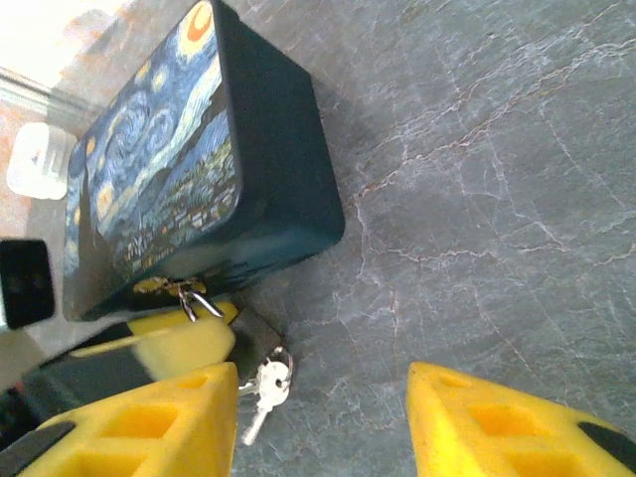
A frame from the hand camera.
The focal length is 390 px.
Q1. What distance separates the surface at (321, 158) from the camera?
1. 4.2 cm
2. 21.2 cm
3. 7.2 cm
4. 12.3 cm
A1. 2. 21.2 cm

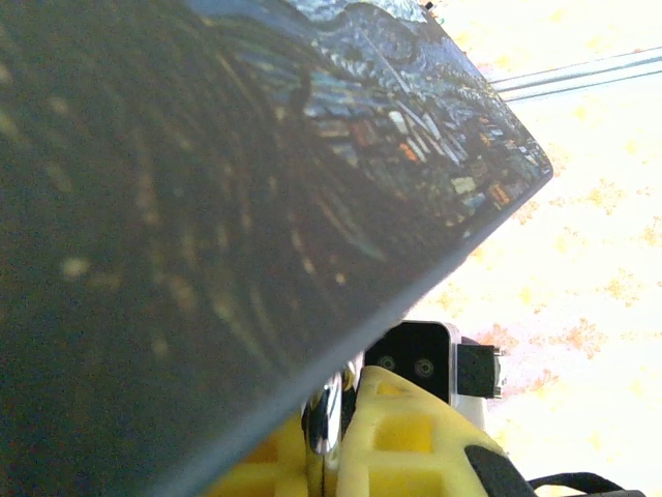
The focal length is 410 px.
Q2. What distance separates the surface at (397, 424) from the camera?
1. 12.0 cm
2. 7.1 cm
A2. 2. 7.1 cm

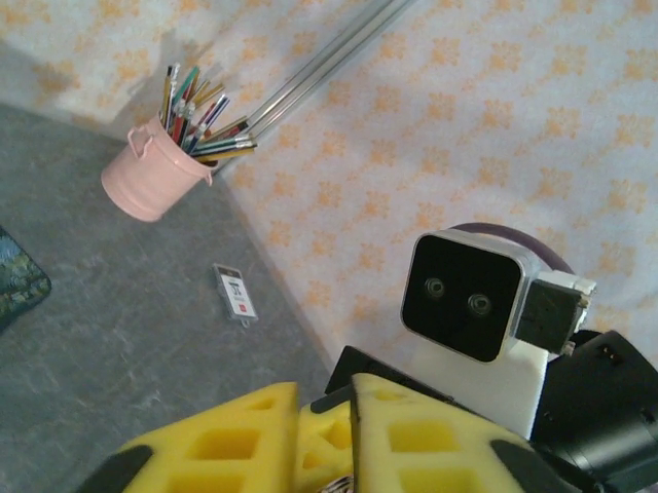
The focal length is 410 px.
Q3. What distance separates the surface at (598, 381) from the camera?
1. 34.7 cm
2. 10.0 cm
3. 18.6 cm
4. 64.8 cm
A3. 3. 18.6 cm

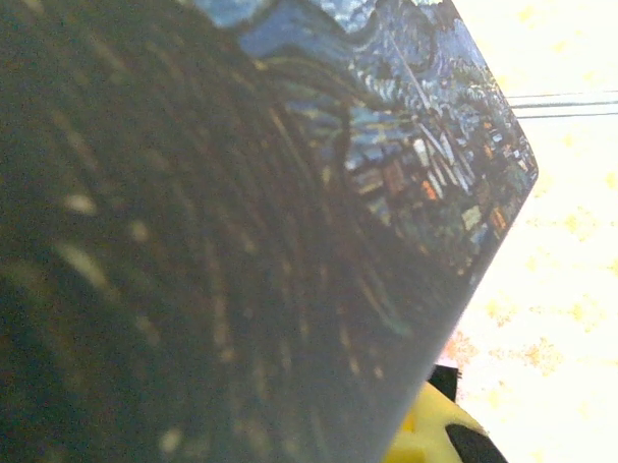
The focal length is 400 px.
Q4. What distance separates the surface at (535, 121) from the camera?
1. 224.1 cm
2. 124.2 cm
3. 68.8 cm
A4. 3. 68.8 cm

